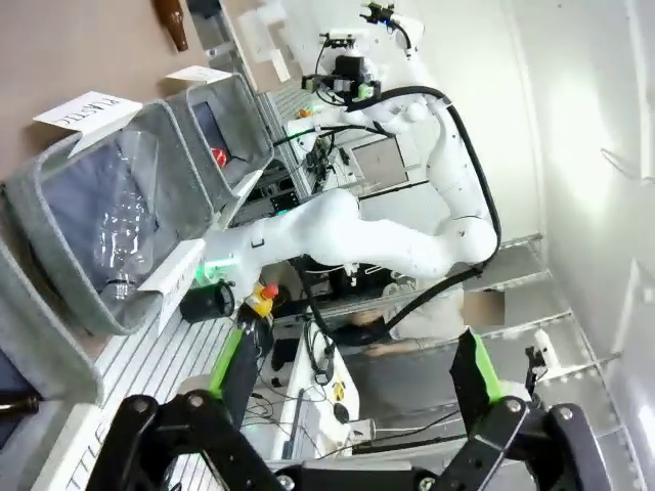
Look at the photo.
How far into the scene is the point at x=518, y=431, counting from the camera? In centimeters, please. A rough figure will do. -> 8 cm
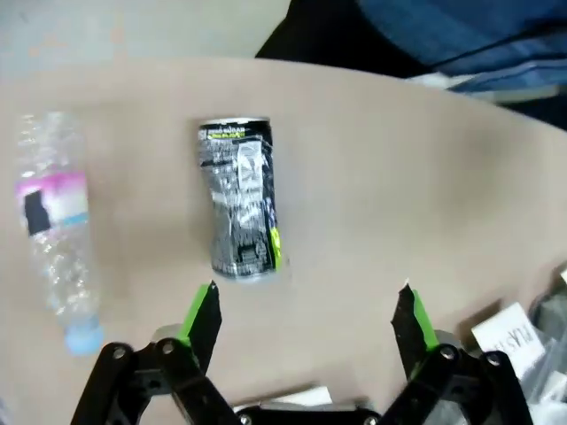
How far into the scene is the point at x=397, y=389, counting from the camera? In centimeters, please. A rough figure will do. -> 37 cm
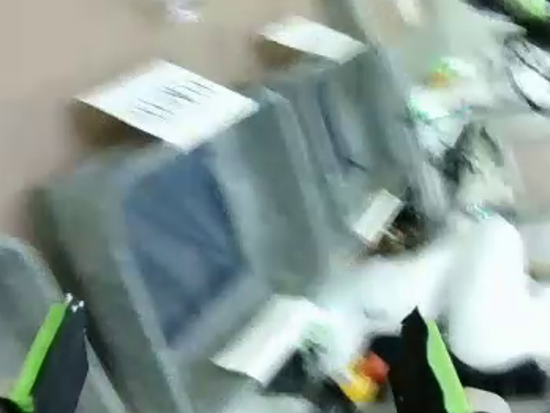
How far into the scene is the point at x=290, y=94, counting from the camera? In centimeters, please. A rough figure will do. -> 64 cm
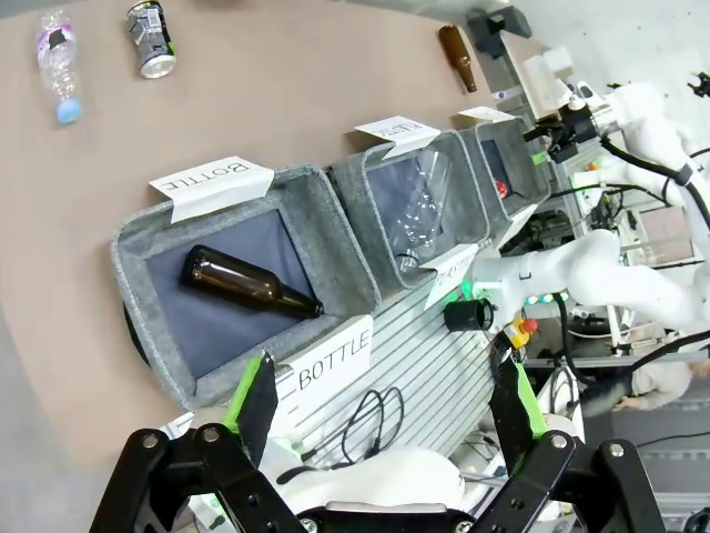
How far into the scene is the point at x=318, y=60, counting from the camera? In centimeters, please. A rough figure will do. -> 65 cm
